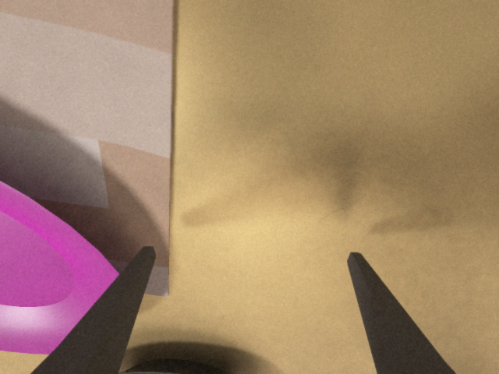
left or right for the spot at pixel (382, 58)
Right, that's it.

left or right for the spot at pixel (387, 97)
Right, that's it.

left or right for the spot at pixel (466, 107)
Right, that's it.

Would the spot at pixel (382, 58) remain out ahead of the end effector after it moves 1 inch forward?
No.

